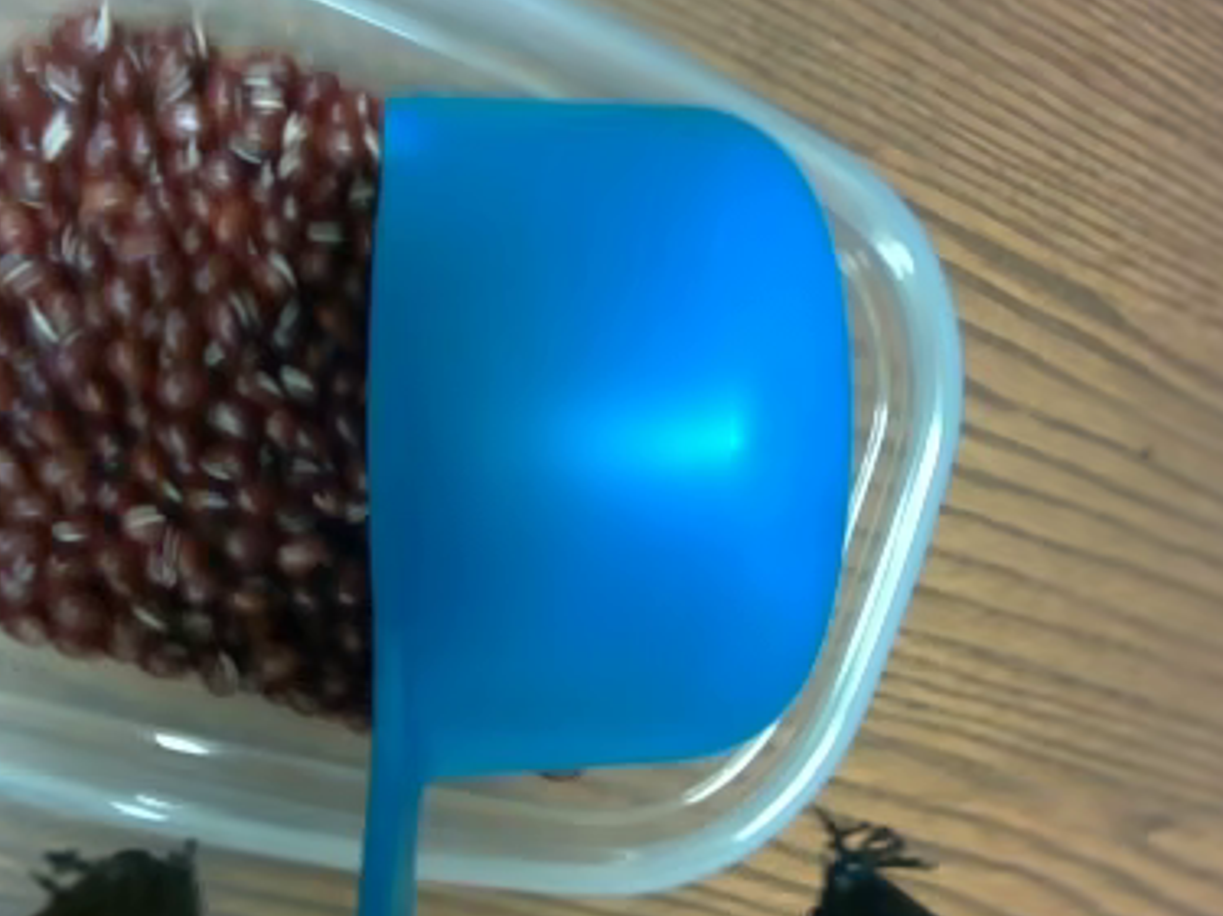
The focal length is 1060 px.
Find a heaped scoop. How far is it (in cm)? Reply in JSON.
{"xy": [604, 288], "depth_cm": 10.2}
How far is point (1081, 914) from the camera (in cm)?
28.7
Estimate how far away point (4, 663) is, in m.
0.14
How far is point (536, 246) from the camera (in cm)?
10.3
